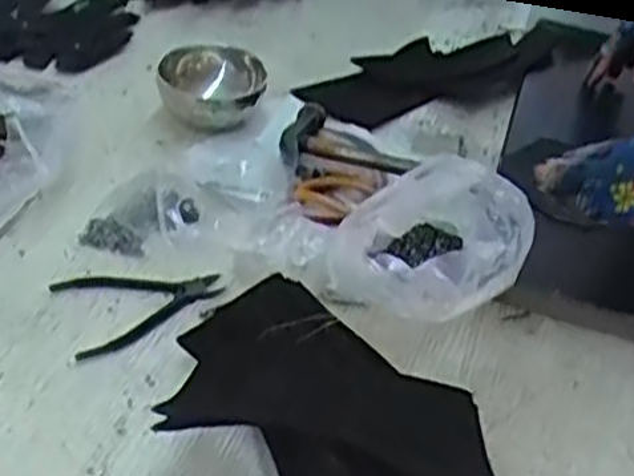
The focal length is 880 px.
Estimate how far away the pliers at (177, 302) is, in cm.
78.0
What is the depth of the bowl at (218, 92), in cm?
100.7
